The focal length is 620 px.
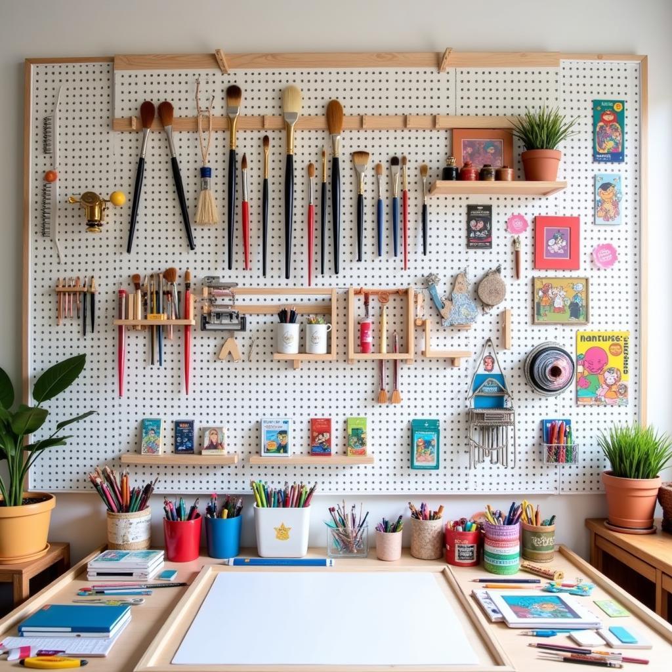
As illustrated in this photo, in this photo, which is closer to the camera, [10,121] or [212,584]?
[212,584]

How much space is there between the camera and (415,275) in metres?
2.15

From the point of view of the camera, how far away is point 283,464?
2084 mm

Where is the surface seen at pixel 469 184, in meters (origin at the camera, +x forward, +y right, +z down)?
(2.02, 0.43, -0.49)

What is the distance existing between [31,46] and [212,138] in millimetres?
725

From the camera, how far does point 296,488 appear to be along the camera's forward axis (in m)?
2.04

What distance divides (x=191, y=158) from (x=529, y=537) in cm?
171

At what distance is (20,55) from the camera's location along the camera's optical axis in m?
2.19

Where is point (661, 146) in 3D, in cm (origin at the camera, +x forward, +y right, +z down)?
(221, 116, -67)

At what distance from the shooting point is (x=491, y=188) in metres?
2.07

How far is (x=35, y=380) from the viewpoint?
2154mm

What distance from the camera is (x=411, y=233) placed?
7.07ft

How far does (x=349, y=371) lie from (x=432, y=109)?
953 millimetres

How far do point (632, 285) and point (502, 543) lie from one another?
1006mm

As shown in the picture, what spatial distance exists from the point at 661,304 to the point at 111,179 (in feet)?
6.53

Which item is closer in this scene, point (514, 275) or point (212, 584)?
point (212, 584)

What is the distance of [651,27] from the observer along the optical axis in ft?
7.17

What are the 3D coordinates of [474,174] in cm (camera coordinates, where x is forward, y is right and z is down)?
(205, 46, -53)

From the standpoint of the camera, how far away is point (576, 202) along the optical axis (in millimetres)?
2164

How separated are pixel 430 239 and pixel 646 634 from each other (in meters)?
1.32
